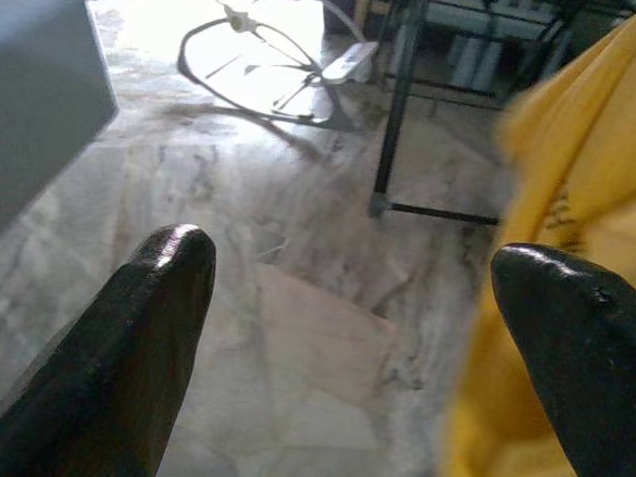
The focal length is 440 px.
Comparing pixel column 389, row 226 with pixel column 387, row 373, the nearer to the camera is pixel column 387, row 373.
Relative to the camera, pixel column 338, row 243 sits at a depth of 105.4 centimetres.
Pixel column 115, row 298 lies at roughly 6.7 centimetres from the camera.
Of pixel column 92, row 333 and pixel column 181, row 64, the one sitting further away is pixel column 181, row 64.
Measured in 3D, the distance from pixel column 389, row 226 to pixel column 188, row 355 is 105.7 centimetres.
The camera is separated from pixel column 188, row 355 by 8.7 centimetres.
